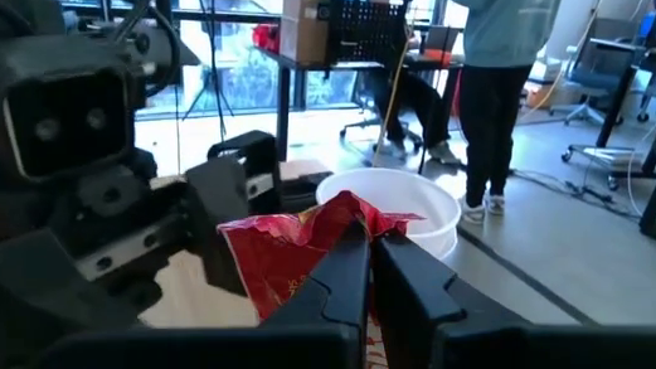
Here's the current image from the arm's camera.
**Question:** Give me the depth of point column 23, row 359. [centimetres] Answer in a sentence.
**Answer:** In camera coordinates, point column 23, row 359 has a depth of 13.1 centimetres.

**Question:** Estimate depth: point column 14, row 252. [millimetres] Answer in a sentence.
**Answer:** Measured from the camera, point column 14, row 252 is 128 millimetres away.

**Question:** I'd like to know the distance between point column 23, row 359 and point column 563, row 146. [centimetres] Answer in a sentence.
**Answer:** The vector from point column 23, row 359 to point column 563, row 146 has a length of 429.2 centimetres.

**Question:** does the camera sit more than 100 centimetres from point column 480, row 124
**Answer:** Yes

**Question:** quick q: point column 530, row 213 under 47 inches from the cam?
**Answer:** No

